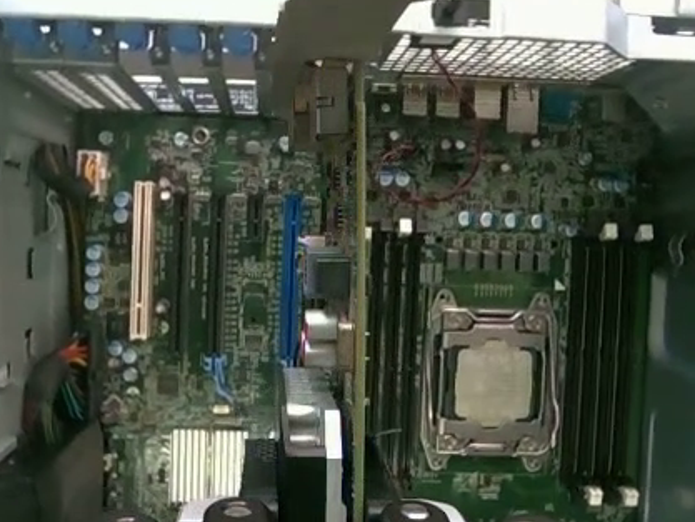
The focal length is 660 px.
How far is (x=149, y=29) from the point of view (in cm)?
24.4

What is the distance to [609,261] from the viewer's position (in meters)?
0.39

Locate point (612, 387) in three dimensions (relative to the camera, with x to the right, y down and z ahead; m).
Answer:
(0.151, 0.073, 0.391)

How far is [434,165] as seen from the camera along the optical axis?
1.233ft

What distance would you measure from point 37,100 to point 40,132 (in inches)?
0.63

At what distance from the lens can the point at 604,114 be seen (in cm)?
36.3

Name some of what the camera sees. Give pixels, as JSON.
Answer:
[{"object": "gpu", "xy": [325, 394]}]

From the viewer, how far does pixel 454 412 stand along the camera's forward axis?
380 mm

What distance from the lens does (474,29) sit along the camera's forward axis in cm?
22.5

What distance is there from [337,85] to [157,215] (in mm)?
255

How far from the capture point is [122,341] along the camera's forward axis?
35.6 centimetres

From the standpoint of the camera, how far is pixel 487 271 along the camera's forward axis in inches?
15.04

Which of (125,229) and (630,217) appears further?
(630,217)

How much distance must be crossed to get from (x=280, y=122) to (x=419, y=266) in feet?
0.37

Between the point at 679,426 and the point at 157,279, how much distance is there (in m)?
0.29

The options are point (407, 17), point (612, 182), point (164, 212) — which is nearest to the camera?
point (407, 17)

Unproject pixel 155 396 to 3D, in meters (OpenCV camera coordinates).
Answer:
(-0.108, 0.076, 0.363)

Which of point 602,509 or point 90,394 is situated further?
point 602,509
